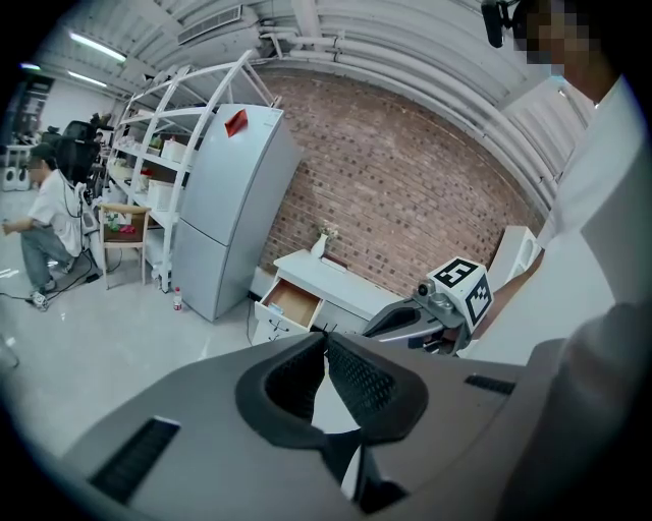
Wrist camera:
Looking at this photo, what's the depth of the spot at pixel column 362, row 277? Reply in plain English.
Looking through the camera, the spot at pixel column 362, row 277 is about 151 cm away.
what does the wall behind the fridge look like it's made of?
it looks like it's made of brick.
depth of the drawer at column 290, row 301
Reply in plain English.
The camera sees the drawer at column 290, row 301 at a depth of 103 cm.
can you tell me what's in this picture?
it's a wide fisheye view from a gripper in a big white room, with a tall fridge, a white cabinet with an open drawer, metal shelves, a person seated on the left and another person in white close by on the right.
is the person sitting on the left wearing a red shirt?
no, their shirt is white.
